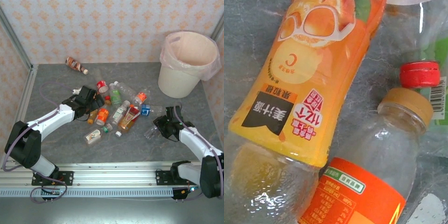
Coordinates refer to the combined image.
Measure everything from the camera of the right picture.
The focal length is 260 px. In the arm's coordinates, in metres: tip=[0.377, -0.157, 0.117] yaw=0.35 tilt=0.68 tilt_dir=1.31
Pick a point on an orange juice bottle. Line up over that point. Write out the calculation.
Orange juice bottle: pixel (303, 72)
Going straight down, the gripper lands at: (300, 173)
Error right in the picture ≈ 0.002 m
Error up in the picture ≈ 0.054 m
Picture right, in the arm's axes = (cos(yaw), sin(yaw)) = (cos(0.35), sin(0.35)) = (0.939, 0.343)
Picture up, in the arm's axes = (-sin(yaw), cos(yaw)) = (-0.343, 0.939)
Move = error right × picture right + error up × picture up = 0.002 × (0.939, 0.343) + 0.054 × (-0.343, 0.939) = (-0.017, 0.051) m
Target = tip + move = (0.377, -0.157) + (-0.017, 0.051) = (0.360, -0.106) m
Length of the move = √((-0.017)² + 0.051²) = 0.054 m
Lined up before the move (within 0.02 m)? 0.054 ≥ 0.02, so no
